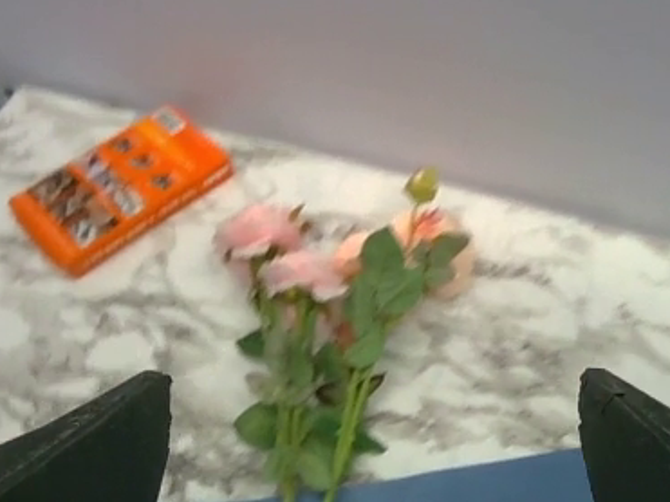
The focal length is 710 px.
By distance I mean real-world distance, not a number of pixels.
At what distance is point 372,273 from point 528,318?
144 millimetres

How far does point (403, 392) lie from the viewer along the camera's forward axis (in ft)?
1.783

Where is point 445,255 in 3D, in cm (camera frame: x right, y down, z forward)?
(8.9, 0.4, 56.5)

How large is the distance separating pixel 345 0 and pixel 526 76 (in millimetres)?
150

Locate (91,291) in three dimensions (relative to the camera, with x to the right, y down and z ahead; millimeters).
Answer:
(-206, 36, 623)

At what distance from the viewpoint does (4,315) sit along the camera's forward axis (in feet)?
2.021

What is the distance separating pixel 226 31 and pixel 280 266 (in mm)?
219

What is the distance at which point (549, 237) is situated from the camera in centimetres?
62.3

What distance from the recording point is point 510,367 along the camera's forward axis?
1.802ft

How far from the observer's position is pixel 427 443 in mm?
517

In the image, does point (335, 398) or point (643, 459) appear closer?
point (643, 459)

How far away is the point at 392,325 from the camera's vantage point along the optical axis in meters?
0.532

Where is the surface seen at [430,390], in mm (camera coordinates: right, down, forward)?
(75, 109, 543)

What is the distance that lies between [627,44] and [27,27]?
0.554 m

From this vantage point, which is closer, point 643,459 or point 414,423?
point 643,459

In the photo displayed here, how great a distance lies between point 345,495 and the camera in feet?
1.635

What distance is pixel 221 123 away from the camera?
2.380 feet

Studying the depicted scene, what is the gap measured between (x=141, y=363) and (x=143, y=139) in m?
0.226

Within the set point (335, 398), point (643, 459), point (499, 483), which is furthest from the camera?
point (335, 398)

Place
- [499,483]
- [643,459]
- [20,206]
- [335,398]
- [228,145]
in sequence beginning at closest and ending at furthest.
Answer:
[643,459] → [499,483] → [335,398] → [20,206] → [228,145]

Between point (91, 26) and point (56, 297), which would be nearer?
point (56, 297)

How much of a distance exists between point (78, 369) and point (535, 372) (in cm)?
36.3

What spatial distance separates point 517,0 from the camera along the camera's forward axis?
1.625 feet
